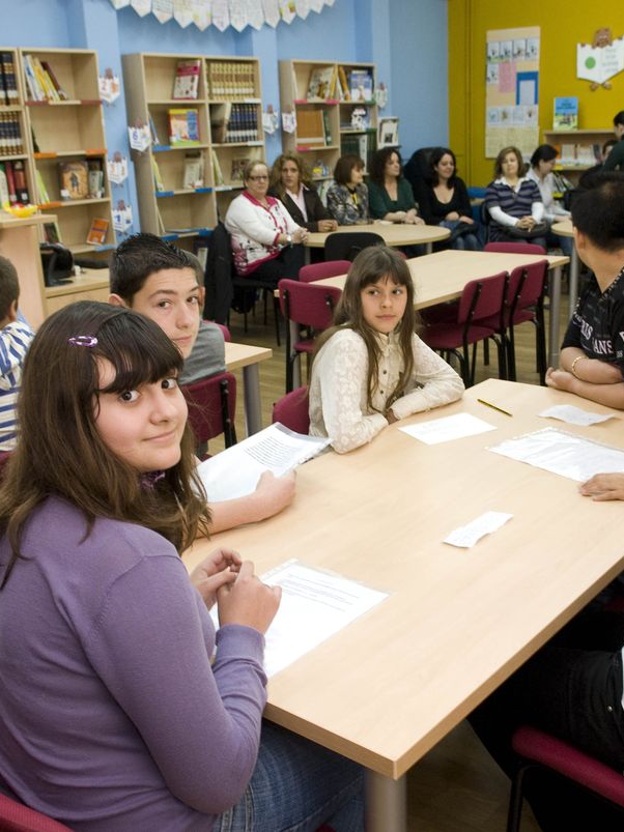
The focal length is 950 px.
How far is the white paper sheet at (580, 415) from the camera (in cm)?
252.7
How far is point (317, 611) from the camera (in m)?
1.542
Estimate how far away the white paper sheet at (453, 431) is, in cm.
244.5
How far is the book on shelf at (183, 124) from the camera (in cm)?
709.8
